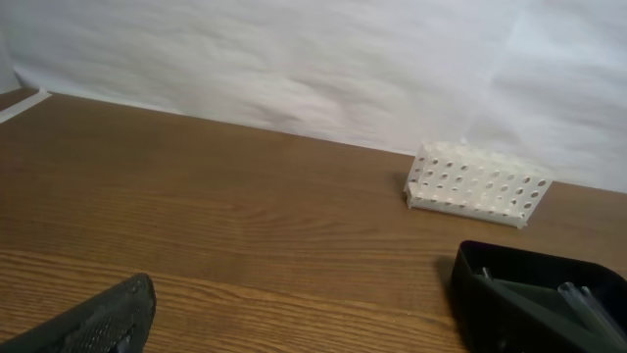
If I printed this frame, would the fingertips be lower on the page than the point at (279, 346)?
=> No.
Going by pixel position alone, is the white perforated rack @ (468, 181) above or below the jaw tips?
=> Above.
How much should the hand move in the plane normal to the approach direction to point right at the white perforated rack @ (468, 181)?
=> 21.4 centimetres to the right, then 13.8 centimetres down.
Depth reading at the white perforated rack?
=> Around 46.1 centimetres.
